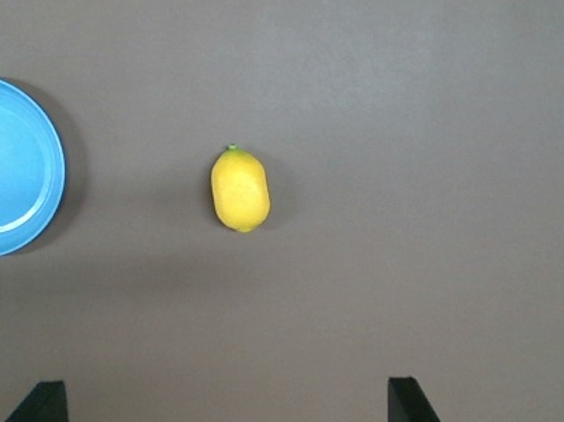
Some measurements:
Q: How far must the jaws travel forward to reach the level of the lemon at (241, 199), in metres? A rough figure will do. Answer in JSON.
A: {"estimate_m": 0.39}
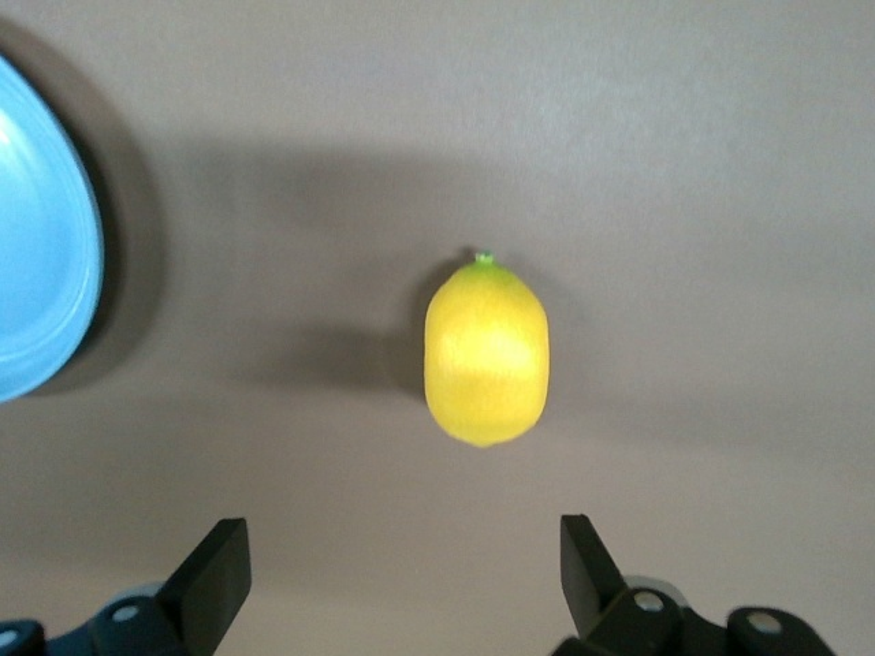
Q: How far must the jaws travel forward to reach the level of the lemon at (487, 340), in metres? A rough figure will do. Answer in JSON.
A: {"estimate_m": 0.06}
